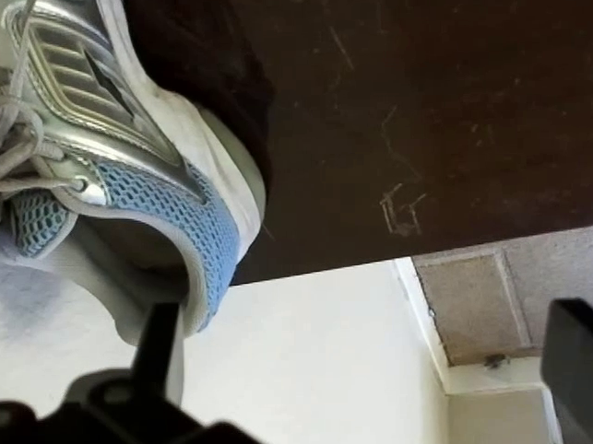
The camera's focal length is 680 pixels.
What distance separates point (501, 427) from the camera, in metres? 1.587
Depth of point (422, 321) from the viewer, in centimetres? 152.8
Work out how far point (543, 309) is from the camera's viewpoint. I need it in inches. 60.8
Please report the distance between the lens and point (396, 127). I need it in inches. 13.3
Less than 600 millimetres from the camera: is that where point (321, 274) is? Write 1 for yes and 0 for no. 0
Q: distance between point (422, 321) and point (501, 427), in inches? 12.6
